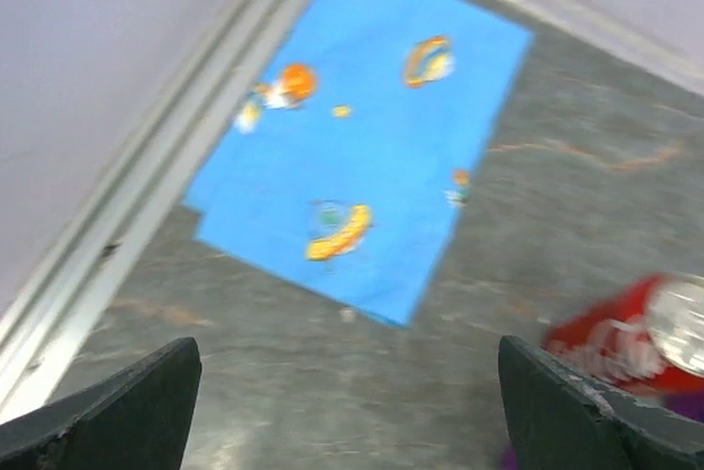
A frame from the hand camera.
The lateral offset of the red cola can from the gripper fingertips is 166 mm right.
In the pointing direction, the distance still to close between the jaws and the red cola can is 63 mm.
